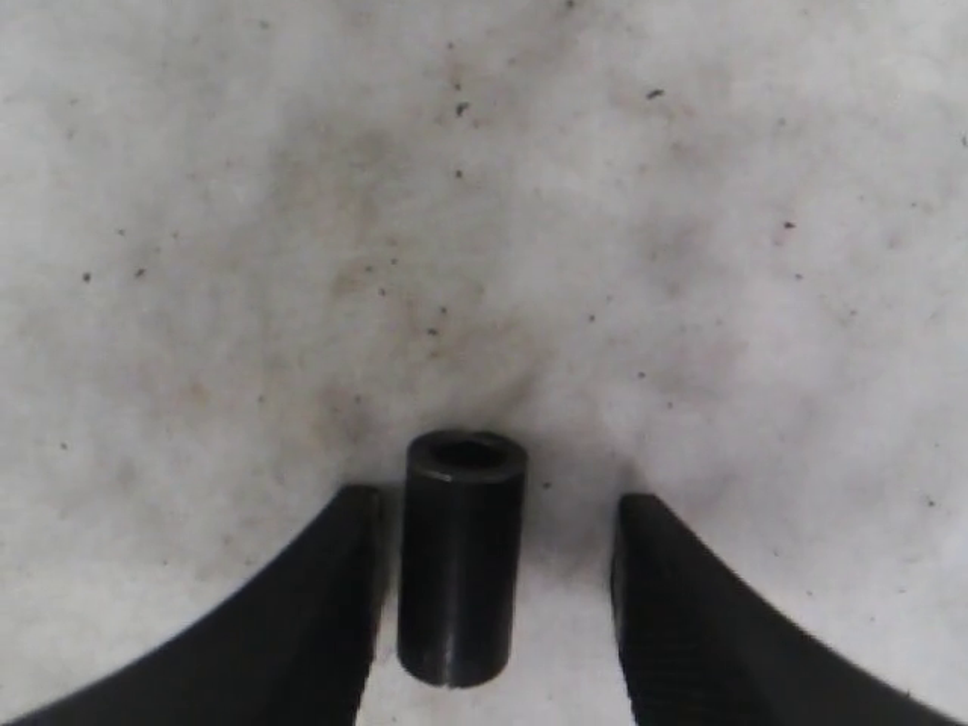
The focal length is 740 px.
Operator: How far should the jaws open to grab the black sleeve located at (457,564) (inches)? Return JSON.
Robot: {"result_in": 0.6}
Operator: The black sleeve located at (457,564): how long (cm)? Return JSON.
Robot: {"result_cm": 3.5}
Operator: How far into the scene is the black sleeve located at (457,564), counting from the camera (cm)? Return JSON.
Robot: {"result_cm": 10.0}
